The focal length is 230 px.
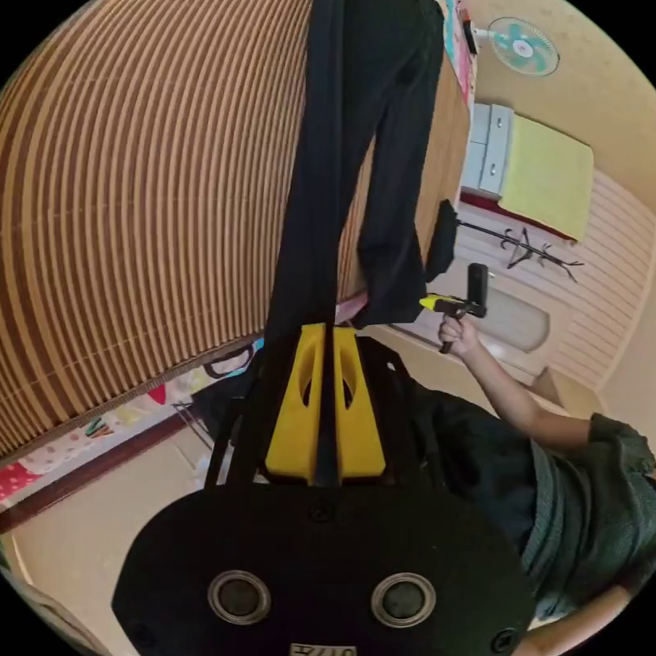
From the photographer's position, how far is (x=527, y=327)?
7.031 feet

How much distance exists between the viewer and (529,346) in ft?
7.220

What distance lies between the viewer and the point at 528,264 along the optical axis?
1.866 m

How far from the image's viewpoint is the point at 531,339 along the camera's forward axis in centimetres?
216.0

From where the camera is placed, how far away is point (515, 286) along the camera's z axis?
2068mm

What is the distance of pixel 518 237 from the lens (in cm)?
177.3

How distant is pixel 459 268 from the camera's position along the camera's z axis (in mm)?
2460

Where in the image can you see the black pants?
(361, 124)

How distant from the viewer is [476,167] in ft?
4.933
